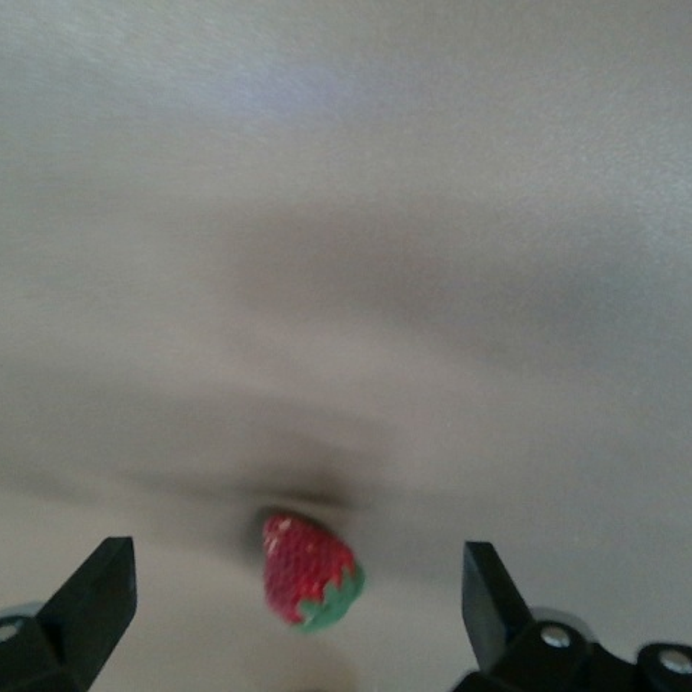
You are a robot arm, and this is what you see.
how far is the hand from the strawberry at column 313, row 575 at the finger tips 9 mm
